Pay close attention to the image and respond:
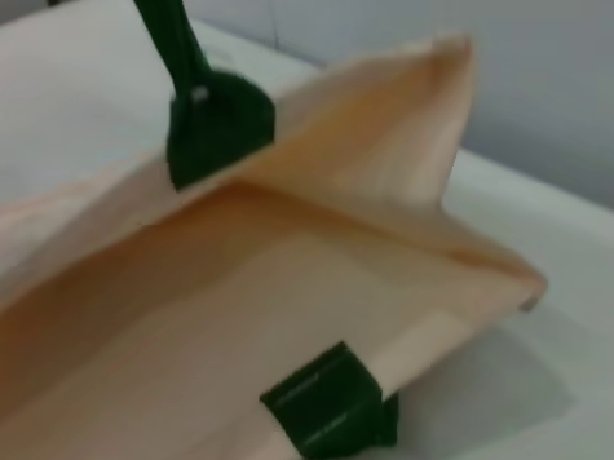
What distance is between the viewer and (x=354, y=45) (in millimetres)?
558

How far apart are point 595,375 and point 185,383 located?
17.9cm

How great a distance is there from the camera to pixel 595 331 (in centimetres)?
36.5

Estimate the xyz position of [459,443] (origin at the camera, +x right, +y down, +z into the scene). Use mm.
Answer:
(62, 88, 324)

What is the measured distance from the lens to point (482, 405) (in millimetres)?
339

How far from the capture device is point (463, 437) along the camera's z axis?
12.87 inches

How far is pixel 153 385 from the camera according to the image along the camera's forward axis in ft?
1.154

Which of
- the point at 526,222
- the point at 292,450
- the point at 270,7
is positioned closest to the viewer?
the point at 292,450

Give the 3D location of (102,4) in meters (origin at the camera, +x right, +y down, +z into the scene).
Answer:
(-0.210, -0.231, 0.805)

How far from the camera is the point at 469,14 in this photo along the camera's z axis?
46.5 cm

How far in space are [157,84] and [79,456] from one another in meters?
0.368

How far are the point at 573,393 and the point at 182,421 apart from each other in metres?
0.167

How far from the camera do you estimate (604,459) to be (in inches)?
12.24

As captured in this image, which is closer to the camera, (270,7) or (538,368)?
(538,368)

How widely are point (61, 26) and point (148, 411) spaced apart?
533 mm

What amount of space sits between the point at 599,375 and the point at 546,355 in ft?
0.076

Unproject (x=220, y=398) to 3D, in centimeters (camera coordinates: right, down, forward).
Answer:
(-3.8, 7.4, 34.1)

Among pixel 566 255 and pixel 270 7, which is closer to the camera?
pixel 566 255

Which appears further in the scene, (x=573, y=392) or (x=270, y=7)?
(x=270, y=7)

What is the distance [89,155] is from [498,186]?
0.898 ft

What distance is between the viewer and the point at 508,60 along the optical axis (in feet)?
1.514

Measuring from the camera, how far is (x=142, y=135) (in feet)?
1.822

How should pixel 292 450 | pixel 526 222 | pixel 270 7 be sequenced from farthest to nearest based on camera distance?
pixel 270 7
pixel 526 222
pixel 292 450
